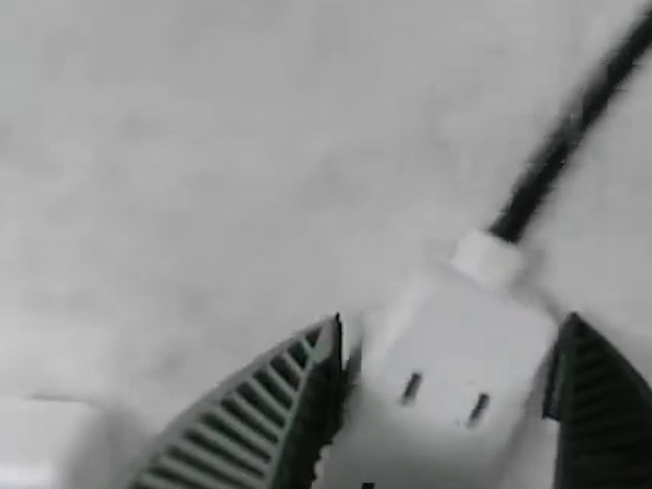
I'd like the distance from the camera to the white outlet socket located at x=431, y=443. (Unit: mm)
118 millimeters.

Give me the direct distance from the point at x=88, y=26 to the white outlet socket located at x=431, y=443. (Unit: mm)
85 millimeters.

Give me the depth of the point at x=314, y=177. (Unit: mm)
114 millimeters.

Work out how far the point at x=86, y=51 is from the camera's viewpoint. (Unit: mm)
107 millimeters.

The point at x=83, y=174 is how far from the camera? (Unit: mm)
117 millimeters.

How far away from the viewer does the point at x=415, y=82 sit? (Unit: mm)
106 millimeters.

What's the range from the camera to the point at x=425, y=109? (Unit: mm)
107 millimeters.

